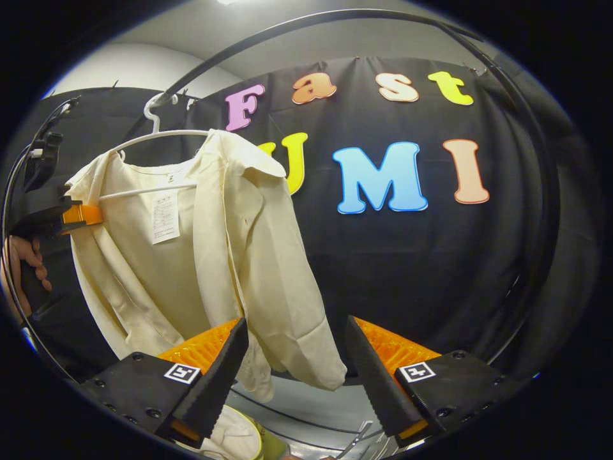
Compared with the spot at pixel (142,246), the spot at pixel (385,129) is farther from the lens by 49.6 centimeters.
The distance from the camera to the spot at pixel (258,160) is 25.4 centimeters.
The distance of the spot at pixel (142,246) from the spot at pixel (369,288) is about 82.3 centimeters.
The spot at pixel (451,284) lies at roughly 70.7 centimeters from the camera.
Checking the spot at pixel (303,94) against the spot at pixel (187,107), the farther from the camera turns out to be the spot at pixel (187,107).
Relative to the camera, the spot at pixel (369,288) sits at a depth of 82.0 centimeters.
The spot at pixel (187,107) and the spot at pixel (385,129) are 127.3 centimeters apart.
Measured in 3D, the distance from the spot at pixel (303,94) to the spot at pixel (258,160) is 91.6 centimeters.
